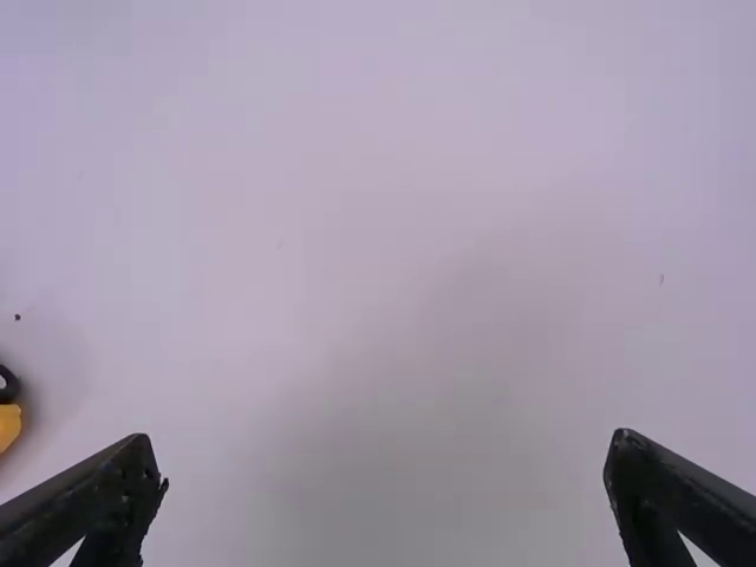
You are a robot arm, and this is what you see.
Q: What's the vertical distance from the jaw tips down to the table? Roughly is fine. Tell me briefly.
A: The tips are 9 centimetres up.
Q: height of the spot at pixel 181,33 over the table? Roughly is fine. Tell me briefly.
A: Its height is 0 centimetres.
